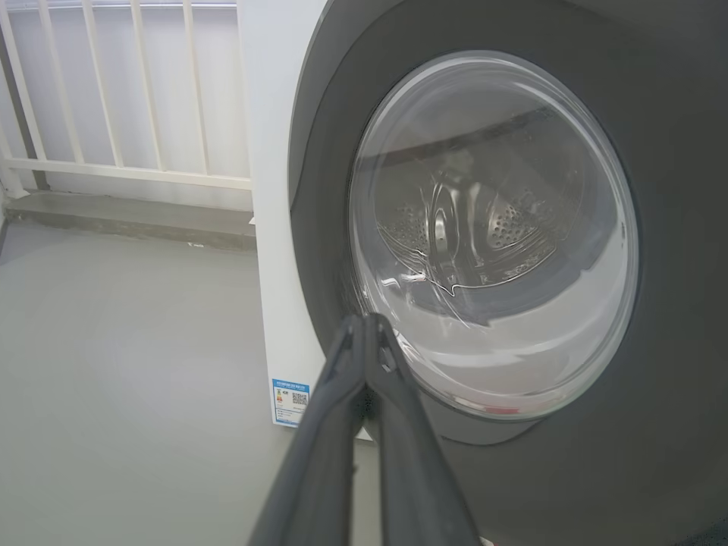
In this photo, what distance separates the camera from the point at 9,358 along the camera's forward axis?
0.831m

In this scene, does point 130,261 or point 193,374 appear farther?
point 130,261

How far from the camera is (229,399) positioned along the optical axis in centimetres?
76.3

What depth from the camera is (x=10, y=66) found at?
46.77 inches

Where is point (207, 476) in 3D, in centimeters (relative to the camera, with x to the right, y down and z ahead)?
(-25.8, 33.8, 61.4)

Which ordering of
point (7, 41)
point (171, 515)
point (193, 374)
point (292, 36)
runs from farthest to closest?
point (7, 41)
point (193, 374)
point (171, 515)
point (292, 36)

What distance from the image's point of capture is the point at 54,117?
127.2 centimetres

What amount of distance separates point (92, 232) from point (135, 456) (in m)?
1.096

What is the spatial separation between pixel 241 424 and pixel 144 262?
79.5cm

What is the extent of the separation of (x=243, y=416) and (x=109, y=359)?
15.03 inches

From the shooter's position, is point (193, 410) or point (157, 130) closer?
point (193, 410)

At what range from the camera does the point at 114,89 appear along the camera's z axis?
115.9 centimetres

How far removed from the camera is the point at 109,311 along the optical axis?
0.996 metres

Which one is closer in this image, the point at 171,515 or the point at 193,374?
the point at 171,515

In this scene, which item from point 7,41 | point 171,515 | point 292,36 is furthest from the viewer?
point 7,41

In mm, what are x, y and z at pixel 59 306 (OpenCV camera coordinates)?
(-844, 94, 1008)

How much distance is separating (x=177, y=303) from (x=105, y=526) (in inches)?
23.61

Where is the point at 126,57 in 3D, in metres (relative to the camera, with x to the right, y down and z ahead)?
(-0.734, -0.668, 1.098)

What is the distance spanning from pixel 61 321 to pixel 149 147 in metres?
0.635

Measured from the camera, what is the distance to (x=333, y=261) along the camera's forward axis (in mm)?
474

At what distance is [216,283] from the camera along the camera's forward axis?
112.9cm

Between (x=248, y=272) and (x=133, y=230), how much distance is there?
1.719ft

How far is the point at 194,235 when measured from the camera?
1300mm
